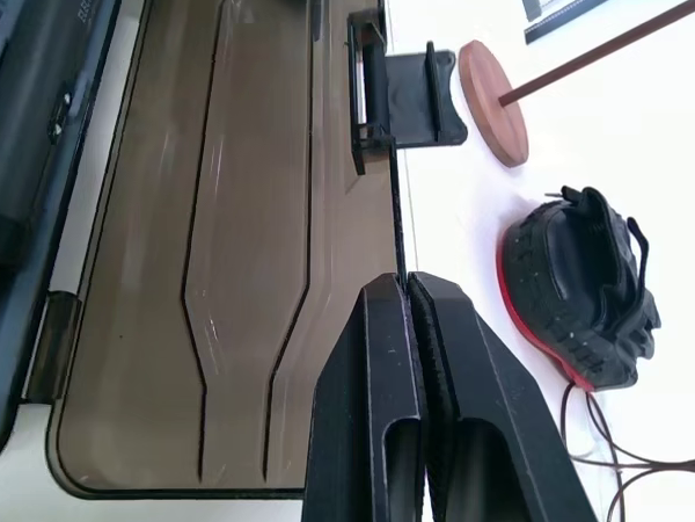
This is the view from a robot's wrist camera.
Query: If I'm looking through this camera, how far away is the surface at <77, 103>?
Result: That's 13.7 cm.
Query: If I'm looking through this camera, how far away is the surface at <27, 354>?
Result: That's 11.7 cm.
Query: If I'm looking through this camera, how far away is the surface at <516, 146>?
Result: That's 51.0 cm.
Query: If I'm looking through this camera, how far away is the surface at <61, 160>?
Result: That's 13.0 cm.
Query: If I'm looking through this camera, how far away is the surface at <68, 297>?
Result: That's 12.9 cm.
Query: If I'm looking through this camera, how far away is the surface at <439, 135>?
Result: That's 11.7 cm.
